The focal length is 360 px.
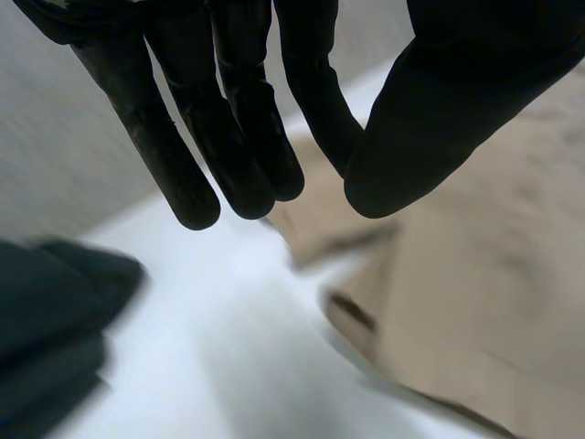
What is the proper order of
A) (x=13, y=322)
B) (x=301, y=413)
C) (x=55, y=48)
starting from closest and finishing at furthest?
(x=301, y=413) → (x=13, y=322) → (x=55, y=48)

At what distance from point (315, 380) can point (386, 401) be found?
52 mm

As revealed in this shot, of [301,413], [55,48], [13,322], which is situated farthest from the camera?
[55,48]

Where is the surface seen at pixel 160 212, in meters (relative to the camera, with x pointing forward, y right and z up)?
(0.637, -0.236, 0.018)

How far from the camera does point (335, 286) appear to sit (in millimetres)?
329

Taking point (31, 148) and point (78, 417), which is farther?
point (31, 148)

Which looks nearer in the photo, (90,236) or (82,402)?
(82,402)

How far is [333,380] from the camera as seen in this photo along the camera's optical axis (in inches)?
10.15

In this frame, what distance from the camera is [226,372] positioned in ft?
0.956

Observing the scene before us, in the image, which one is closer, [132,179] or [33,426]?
[33,426]

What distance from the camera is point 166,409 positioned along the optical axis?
0.283 m

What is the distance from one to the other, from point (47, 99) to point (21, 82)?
0.040 metres

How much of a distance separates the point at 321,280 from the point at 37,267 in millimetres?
277

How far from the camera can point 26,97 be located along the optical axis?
0.586m

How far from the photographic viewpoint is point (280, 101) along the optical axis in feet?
2.678

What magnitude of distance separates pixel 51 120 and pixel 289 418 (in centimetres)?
63.5

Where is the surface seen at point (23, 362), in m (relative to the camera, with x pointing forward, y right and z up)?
(0.321, -0.243, -0.126)

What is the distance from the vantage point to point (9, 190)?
2.013 ft

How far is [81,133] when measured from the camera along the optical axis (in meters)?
0.643

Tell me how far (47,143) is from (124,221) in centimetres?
18.5

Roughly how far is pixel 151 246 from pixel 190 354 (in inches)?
9.96

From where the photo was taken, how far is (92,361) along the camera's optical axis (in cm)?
34.1

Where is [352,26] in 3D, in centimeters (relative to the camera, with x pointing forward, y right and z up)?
(85.2, 14.1, 46.8)
